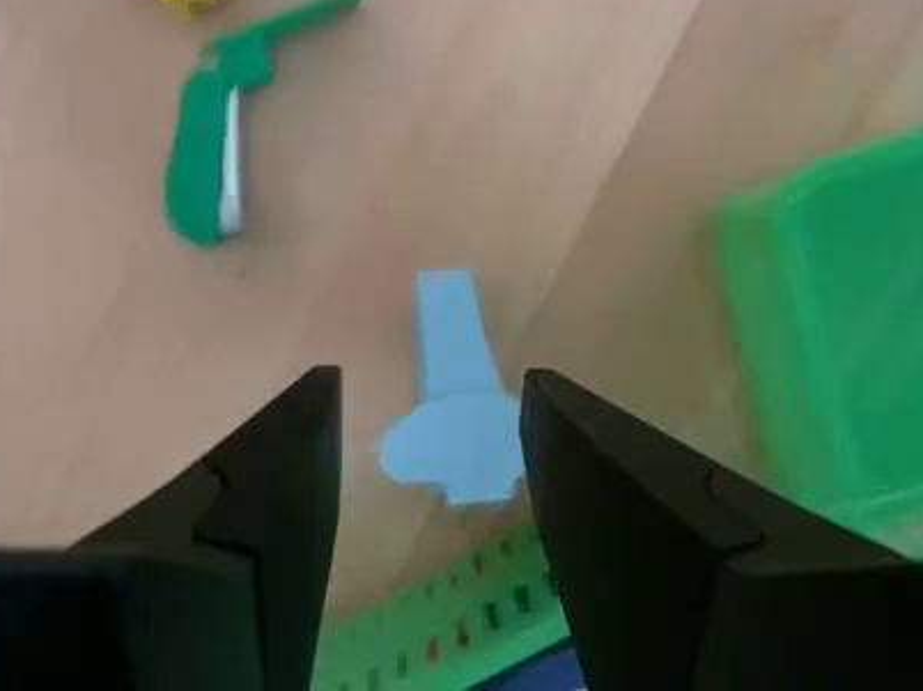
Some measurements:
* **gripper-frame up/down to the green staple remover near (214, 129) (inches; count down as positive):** -1.1
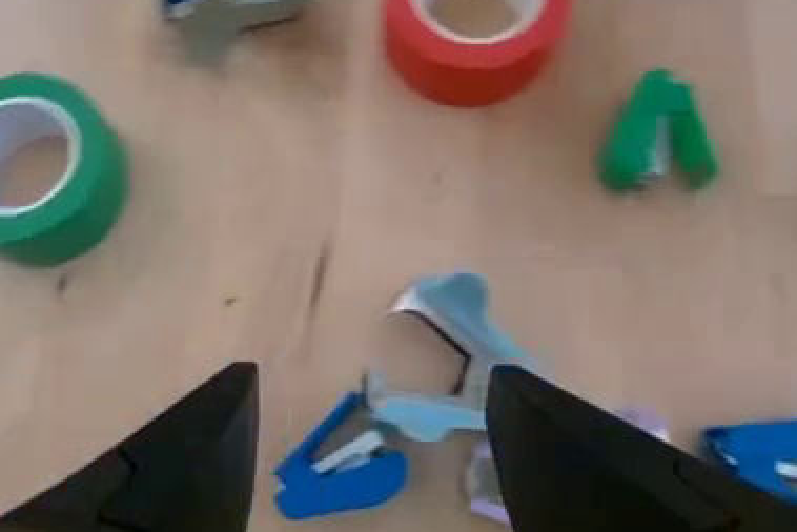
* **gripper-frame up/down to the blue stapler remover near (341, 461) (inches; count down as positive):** 2.4
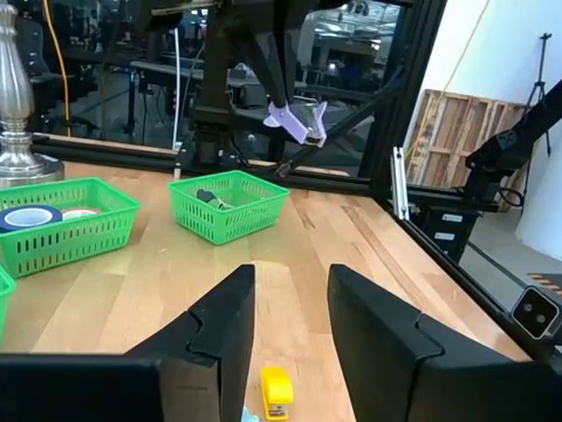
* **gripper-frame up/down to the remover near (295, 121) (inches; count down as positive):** -0.8
